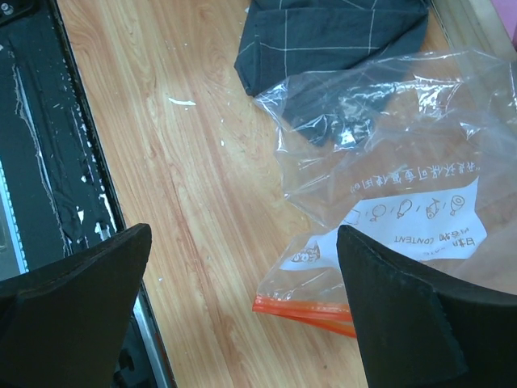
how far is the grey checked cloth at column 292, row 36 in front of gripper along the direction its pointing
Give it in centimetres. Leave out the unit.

25.4

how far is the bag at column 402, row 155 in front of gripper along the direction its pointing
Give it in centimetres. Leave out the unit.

7.0

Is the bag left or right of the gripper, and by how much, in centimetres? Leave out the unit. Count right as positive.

10.3

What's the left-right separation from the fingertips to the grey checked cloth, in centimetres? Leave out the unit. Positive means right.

4.4

